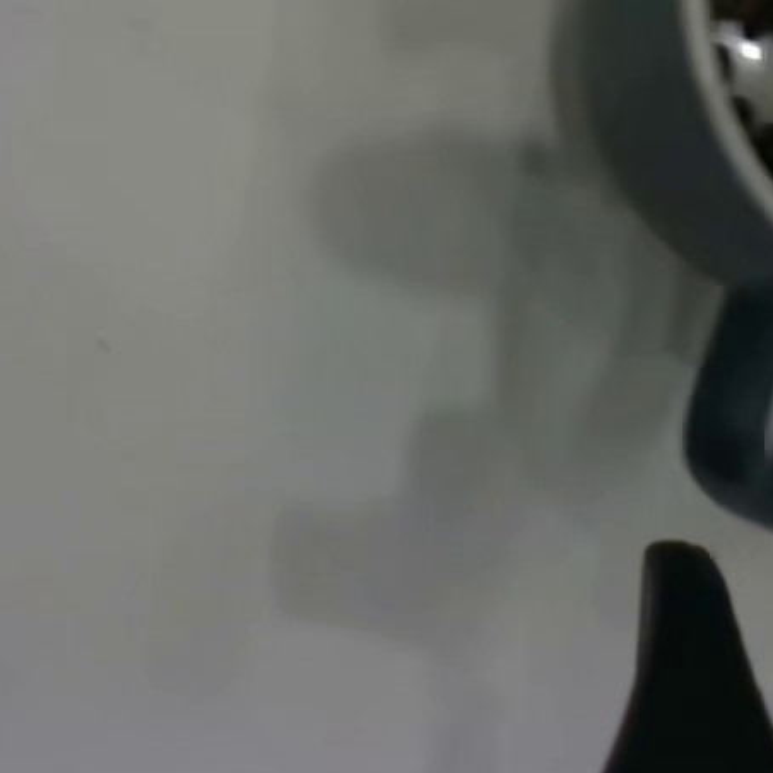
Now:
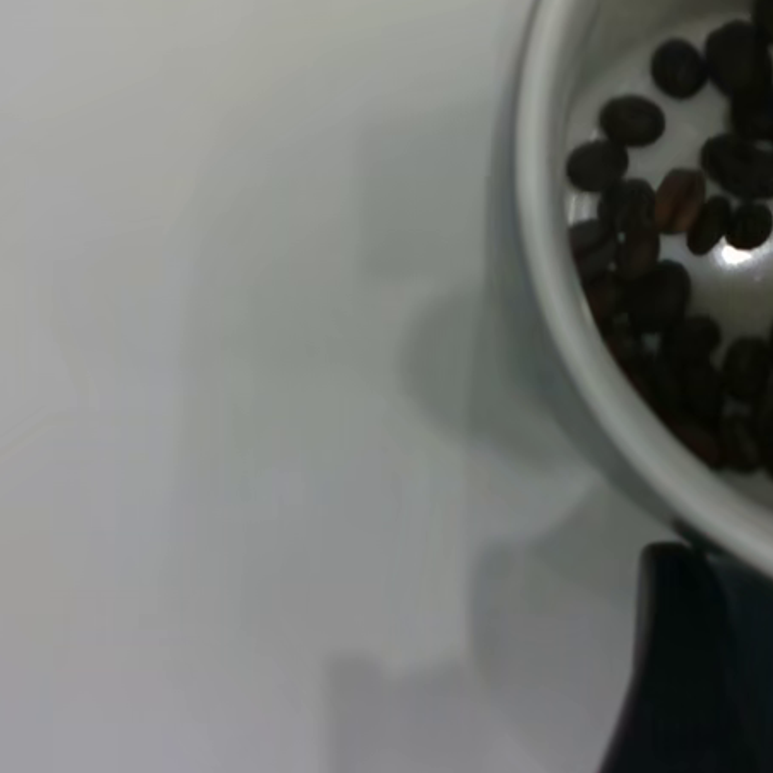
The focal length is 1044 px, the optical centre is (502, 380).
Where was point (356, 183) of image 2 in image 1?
out of view
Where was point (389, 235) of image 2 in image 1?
out of view
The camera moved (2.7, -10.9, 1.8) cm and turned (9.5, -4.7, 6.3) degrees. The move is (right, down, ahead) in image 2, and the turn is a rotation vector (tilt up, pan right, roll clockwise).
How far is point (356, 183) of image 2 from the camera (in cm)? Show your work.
In image 1: out of view, so can't triangulate
Estimated depth: about 18.9 cm
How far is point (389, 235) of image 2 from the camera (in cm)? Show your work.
In image 1: out of view, so can't triangulate
Estimated depth: about 18.8 cm
